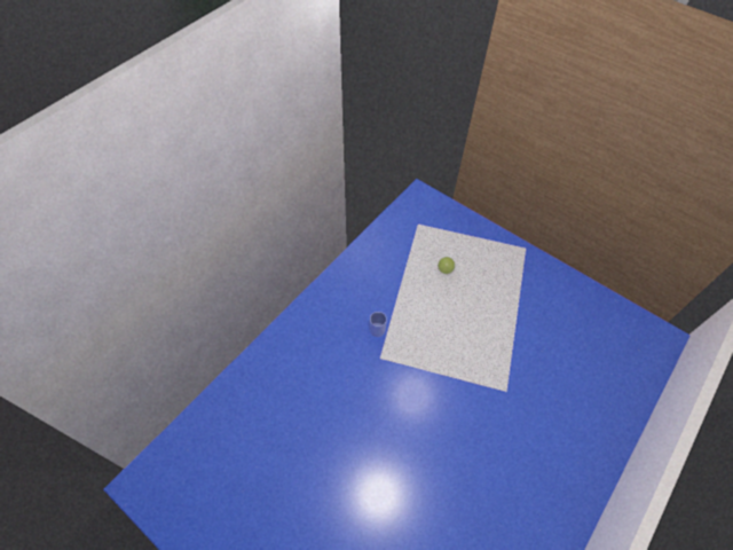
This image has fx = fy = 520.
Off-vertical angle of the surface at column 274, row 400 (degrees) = 90°
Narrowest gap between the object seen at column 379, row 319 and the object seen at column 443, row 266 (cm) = 19.7 cm
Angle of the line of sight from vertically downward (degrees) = 33°
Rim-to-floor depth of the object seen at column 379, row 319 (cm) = 5.1 cm
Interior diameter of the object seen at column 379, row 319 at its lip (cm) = 3.5 cm
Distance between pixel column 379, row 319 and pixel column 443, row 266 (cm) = 20.7 cm
